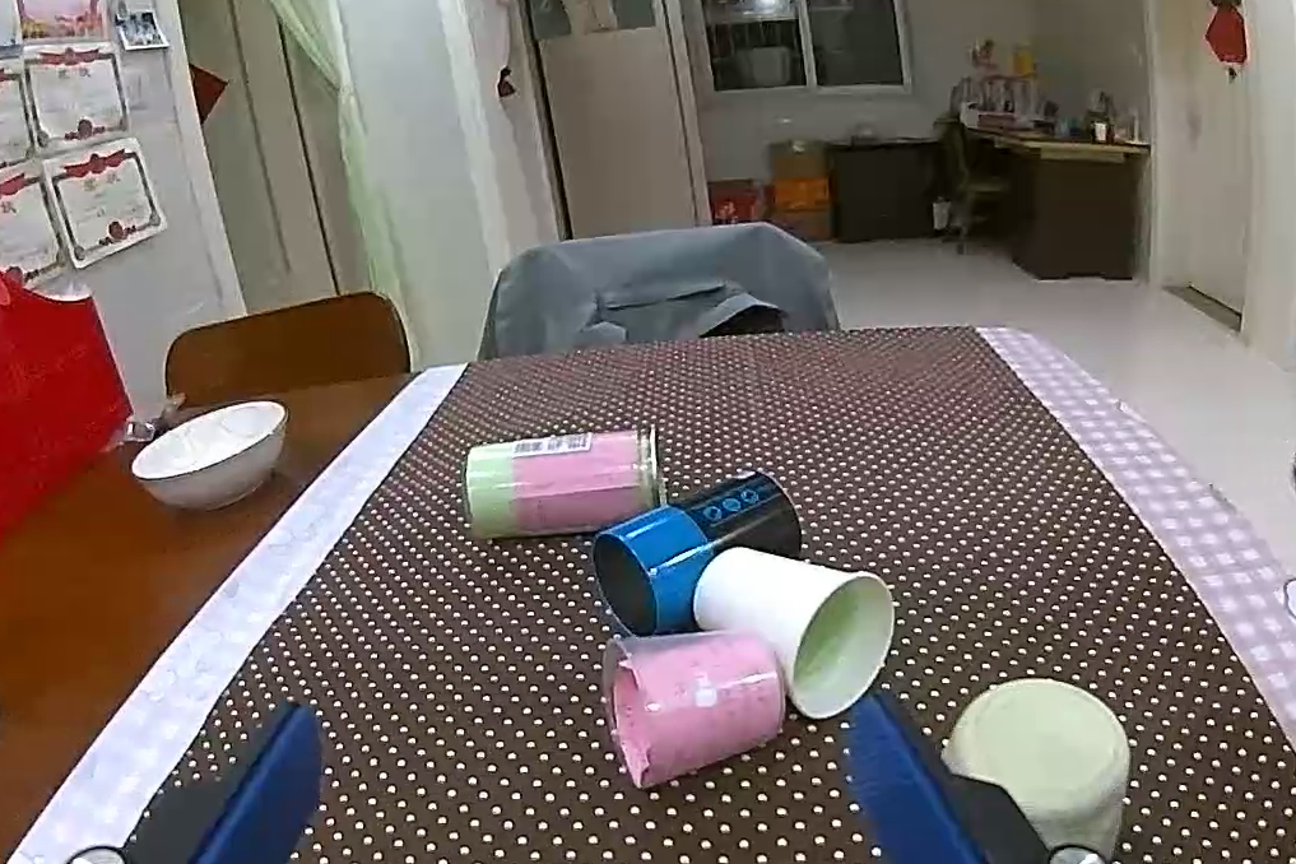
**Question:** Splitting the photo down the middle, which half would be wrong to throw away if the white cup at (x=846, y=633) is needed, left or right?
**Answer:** Right.

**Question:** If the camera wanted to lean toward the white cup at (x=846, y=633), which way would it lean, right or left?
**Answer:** Right.

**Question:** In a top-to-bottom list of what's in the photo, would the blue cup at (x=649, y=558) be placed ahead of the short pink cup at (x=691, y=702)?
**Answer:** Yes.

